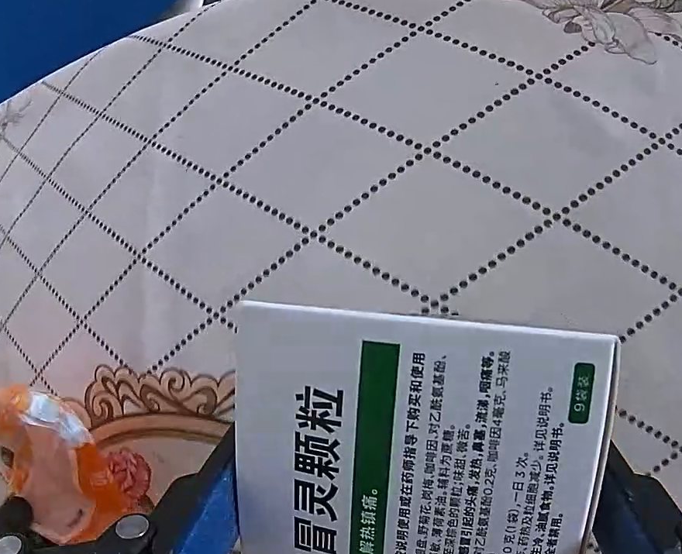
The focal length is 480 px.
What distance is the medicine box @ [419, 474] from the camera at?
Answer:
3.4 in
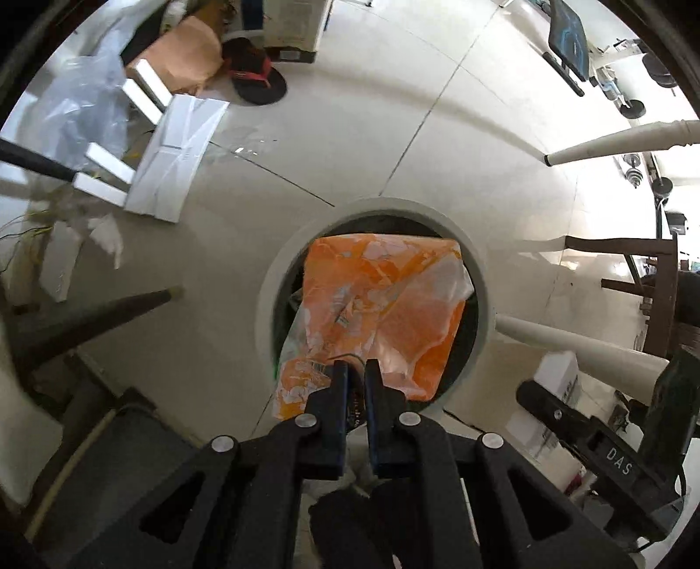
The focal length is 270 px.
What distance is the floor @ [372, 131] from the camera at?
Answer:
19.2 in
